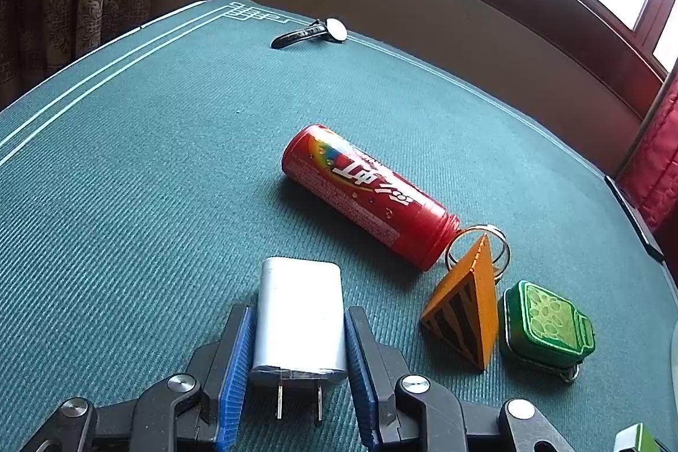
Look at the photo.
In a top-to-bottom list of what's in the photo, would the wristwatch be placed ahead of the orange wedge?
yes

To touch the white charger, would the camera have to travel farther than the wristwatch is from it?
no

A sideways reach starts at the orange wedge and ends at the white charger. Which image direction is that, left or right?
left

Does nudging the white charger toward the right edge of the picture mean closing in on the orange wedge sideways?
yes

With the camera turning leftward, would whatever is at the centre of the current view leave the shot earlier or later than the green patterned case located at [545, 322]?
later

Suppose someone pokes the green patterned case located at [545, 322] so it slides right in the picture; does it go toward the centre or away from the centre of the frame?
away from the centre

